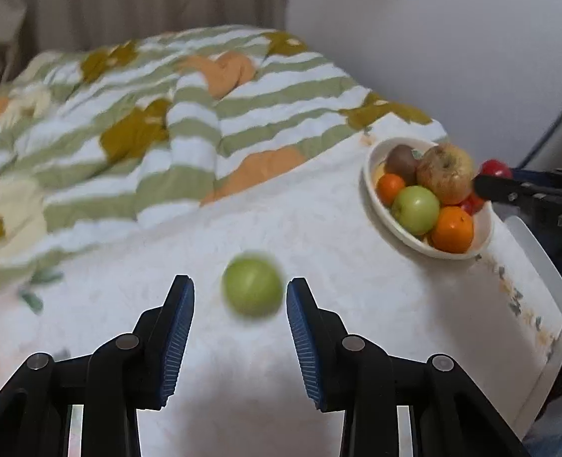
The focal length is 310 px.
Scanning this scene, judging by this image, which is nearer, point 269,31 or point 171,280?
point 171,280

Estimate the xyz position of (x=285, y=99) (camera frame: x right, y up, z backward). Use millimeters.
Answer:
(20, 349, -787)

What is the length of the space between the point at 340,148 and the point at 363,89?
19.90 inches

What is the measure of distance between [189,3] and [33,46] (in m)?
0.690

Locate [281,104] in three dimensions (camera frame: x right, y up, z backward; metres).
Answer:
(0.008, 0.329, -0.775)

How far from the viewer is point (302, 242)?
1.061ft

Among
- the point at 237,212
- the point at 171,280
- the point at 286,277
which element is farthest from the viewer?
the point at 237,212

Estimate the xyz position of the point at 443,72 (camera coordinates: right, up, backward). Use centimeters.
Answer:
(51.6, 46.0, -76.1)

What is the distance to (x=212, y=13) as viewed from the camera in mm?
1128

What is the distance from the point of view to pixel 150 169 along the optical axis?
513 mm

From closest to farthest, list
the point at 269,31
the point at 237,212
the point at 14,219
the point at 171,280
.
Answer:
the point at 171,280 → the point at 237,212 → the point at 14,219 → the point at 269,31

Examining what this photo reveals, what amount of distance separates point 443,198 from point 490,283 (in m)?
0.140

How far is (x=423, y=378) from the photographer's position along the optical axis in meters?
0.069

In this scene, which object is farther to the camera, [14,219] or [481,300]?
[14,219]

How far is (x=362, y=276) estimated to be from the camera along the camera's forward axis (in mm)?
310

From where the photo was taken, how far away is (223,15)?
116.9 cm

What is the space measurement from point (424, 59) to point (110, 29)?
1.196 m

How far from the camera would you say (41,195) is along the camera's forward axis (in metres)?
0.485

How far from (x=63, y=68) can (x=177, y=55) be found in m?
0.397

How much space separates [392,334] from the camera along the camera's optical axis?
278 mm

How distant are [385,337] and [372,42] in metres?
1.015

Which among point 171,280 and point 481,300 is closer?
point 171,280

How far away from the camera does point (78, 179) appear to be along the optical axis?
1.732 feet
